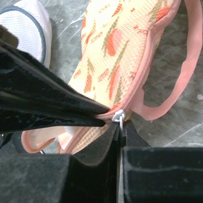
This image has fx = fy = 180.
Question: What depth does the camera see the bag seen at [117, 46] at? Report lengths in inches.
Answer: Its depth is about 6.8 inches.

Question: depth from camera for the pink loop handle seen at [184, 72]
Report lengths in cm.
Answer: Close to 21.5 centimetres.

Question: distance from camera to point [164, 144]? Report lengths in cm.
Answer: Its depth is about 22.3 centimetres.

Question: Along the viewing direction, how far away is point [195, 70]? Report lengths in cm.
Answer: 21.6 centimetres or so.

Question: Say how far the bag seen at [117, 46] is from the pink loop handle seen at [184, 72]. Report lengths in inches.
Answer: My estimate is 3.9 inches.

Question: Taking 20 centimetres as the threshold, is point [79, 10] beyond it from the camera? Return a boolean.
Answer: true

